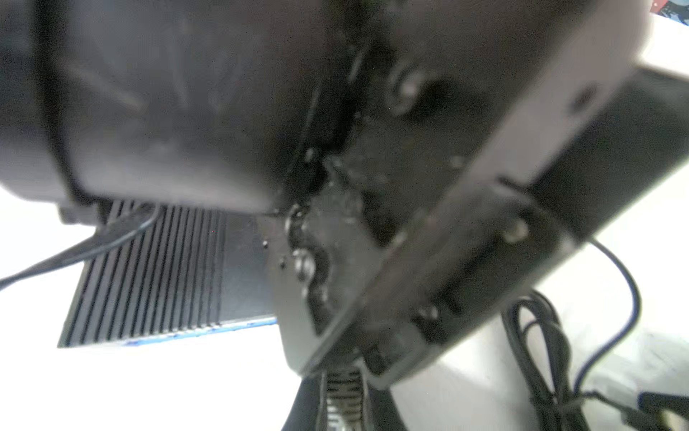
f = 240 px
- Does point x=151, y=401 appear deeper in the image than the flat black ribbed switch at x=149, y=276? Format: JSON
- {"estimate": false}
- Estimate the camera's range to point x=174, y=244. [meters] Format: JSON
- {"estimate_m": 0.120}
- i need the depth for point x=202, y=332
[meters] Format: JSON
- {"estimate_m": 0.102}
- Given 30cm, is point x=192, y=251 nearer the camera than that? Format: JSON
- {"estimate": true}
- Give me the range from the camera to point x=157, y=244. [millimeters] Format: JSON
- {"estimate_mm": 119}
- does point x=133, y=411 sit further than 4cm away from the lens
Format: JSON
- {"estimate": true}
